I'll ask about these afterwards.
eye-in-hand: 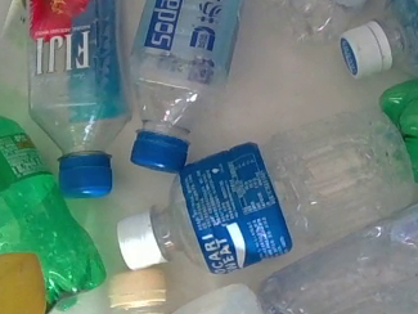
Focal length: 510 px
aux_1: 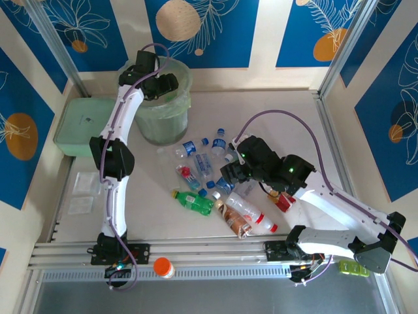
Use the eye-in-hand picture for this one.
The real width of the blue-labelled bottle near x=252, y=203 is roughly 6.1 centimeters.
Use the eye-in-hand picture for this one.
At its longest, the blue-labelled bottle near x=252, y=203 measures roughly 16.0 centimeters.
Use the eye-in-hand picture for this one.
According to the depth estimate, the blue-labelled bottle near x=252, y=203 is 25.7 centimeters from the camera.
